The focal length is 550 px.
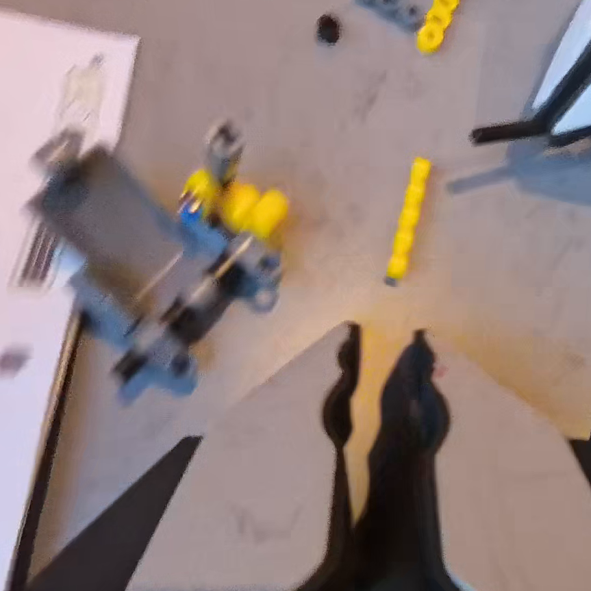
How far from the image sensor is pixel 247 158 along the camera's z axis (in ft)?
0.57

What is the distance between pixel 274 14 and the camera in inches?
7.57

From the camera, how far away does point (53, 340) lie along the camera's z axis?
0.467 ft

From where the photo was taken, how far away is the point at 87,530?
79 mm

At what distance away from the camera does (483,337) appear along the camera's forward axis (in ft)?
0.51

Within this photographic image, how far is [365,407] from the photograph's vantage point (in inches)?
5.79

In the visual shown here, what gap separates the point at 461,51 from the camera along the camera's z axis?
19.2cm

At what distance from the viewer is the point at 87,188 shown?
5.71 inches

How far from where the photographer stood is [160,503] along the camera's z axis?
8.3 cm
